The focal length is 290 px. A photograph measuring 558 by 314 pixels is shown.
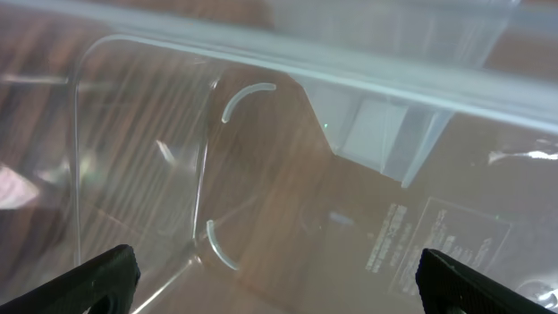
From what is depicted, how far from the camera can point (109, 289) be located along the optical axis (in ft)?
0.263

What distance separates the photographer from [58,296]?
2.45 inches

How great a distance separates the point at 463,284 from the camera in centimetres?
7.2

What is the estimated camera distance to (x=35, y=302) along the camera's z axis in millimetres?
59
